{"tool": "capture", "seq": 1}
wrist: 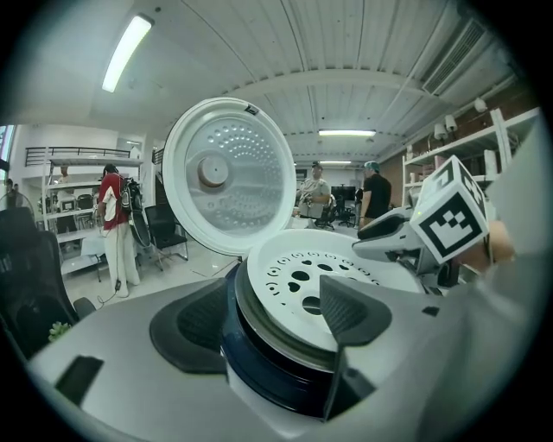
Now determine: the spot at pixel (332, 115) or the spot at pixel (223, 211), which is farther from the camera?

spot at pixel (332, 115)

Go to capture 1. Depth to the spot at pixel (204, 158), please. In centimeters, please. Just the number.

15.3

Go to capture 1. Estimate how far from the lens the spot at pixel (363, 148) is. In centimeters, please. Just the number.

374.6

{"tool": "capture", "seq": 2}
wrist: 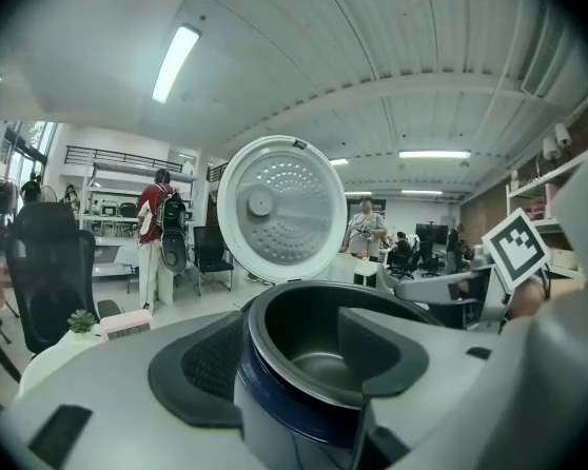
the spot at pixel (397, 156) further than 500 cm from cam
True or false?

False.

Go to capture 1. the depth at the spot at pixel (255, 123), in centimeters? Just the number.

21.4

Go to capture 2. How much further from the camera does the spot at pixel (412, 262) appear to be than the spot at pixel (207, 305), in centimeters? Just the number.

192.2

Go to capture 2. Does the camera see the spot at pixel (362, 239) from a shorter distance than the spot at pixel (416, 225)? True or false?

True.

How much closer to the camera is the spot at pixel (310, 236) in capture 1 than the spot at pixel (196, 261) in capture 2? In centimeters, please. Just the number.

179.9

